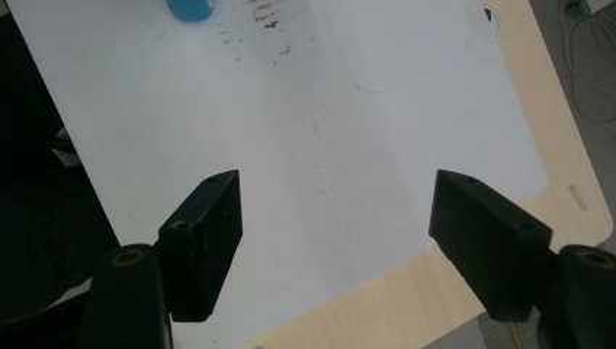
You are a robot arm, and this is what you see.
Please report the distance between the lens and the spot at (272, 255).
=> Around 0.35 meters
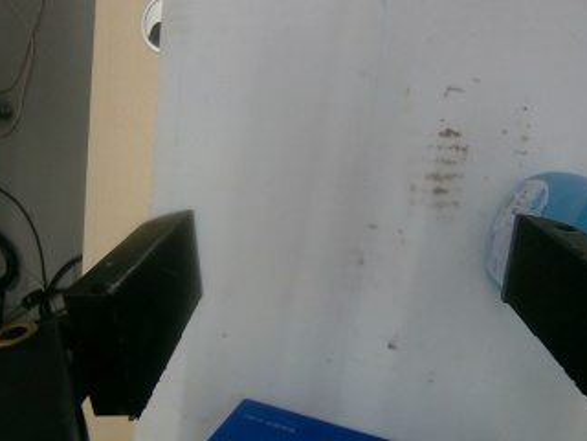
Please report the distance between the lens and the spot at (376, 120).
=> Around 0.32 meters
